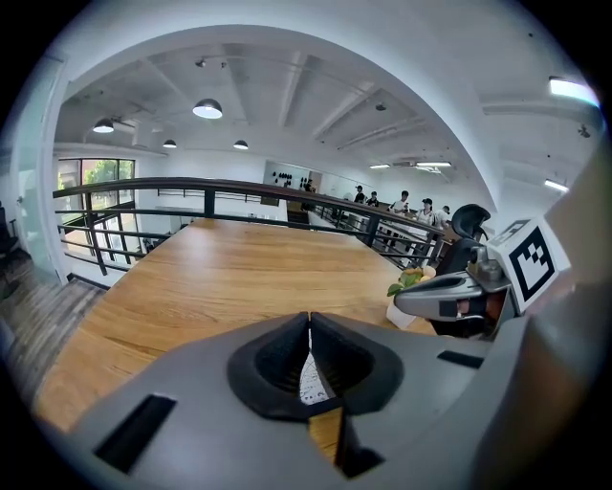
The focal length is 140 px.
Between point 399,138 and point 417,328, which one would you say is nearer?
point 417,328

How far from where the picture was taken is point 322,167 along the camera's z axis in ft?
18.020

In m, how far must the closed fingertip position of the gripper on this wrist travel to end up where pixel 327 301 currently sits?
0.242

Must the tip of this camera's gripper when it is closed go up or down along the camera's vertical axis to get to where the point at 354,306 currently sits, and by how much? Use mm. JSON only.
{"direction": "down", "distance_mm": 105}

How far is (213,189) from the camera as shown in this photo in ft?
2.500

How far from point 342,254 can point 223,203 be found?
5868 millimetres

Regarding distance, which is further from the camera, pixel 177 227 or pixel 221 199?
pixel 221 199

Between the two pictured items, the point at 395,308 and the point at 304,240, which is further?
the point at 304,240

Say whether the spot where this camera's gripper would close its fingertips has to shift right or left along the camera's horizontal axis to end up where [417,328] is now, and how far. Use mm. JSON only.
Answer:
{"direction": "right", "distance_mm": 269}

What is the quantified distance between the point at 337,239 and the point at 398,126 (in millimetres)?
4219

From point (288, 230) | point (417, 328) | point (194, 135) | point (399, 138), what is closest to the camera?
point (417, 328)

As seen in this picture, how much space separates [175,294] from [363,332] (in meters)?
0.352

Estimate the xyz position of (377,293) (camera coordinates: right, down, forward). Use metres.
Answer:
(0.216, 0.154, 0.398)

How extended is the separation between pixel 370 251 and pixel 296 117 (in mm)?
5000

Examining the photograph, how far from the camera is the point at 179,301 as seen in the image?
0.219 m

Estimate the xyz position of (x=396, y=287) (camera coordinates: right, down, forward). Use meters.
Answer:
(0.200, 0.100, 0.281)

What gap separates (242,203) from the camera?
5400 mm

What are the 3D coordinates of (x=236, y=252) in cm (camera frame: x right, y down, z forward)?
(-23.2, 3.1, 45.5)

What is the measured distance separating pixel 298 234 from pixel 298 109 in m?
4.536

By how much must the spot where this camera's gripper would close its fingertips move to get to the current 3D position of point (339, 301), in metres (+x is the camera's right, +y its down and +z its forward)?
(0.076, 0.094, 0.228)

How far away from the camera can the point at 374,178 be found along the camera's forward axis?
564.2cm

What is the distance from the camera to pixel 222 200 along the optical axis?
16.902 feet

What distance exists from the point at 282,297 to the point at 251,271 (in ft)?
0.406

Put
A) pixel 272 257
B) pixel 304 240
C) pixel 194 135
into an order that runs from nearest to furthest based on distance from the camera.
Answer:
pixel 272 257 < pixel 304 240 < pixel 194 135

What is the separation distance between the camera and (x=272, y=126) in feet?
13.821

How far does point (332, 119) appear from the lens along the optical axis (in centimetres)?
334.4

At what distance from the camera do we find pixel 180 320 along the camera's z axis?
7.39 inches
